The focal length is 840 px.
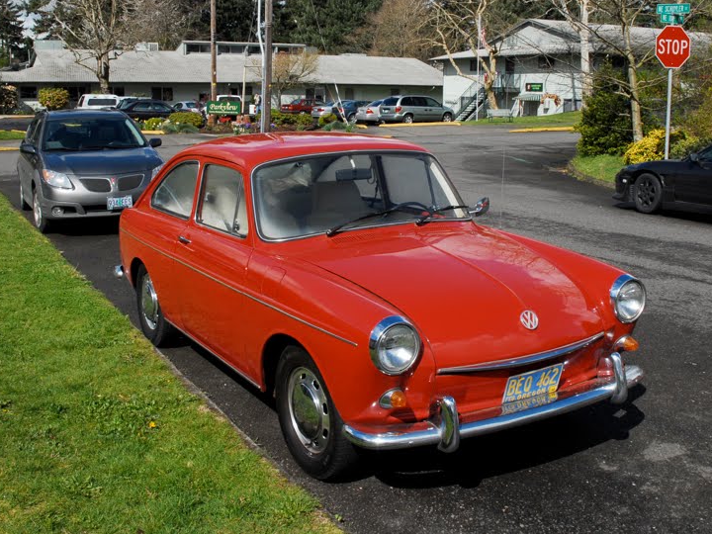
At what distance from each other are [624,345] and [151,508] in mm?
2638

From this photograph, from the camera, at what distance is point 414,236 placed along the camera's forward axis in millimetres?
5172

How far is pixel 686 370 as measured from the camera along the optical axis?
19.7 feet

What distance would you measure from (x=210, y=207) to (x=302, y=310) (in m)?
1.67

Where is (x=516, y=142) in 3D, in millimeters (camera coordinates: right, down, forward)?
(5836, -4506, 30489)

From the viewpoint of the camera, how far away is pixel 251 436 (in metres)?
4.97

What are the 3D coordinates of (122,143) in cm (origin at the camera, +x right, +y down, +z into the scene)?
(-354, -186, 1280)

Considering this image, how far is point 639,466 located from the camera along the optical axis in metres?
4.52

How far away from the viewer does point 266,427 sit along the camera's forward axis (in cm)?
509

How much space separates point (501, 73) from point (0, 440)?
57.7 meters

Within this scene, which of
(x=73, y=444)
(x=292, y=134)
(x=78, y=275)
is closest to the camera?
(x=73, y=444)

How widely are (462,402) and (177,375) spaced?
2563 millimetres

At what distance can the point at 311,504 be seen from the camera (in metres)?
4.01

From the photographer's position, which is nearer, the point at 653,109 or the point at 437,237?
the point at 437,237

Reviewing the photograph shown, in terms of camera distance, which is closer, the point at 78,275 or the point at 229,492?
the point at 229,492

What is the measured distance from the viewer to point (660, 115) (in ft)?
75.4

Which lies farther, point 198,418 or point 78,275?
point 78,275

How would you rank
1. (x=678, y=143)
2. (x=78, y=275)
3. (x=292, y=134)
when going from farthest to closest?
(x=678, y=143), (x=78, y=275), (x=292, y=134)

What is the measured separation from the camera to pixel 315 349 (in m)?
4.18

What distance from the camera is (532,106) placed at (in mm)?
56975

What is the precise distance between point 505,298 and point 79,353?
3.52 metres

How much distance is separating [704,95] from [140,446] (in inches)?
762

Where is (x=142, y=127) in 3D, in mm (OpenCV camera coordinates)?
(-10007, -6572, 39664)
